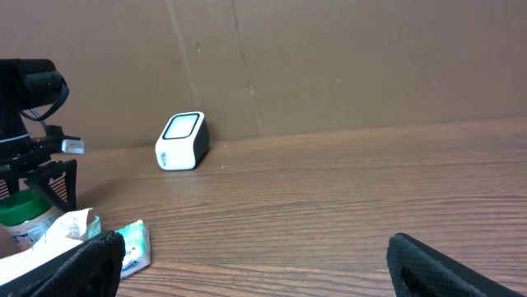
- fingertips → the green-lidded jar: 43.3 centimeters
